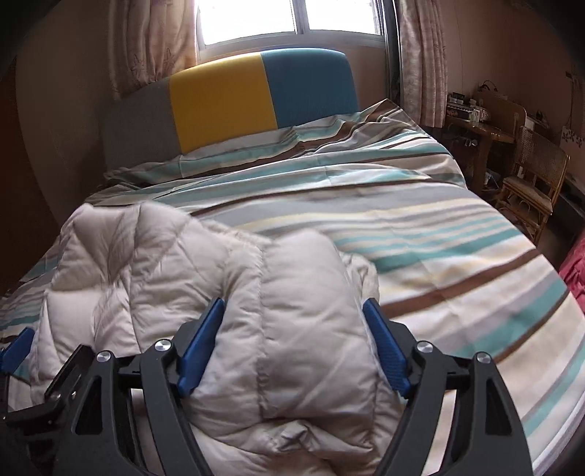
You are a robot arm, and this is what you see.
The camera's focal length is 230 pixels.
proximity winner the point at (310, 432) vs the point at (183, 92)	point at (310, 432)
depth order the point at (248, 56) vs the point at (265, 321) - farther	point at (248, 56)
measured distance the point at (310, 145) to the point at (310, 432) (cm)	77
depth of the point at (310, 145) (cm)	71
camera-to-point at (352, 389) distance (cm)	7
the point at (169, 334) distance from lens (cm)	10
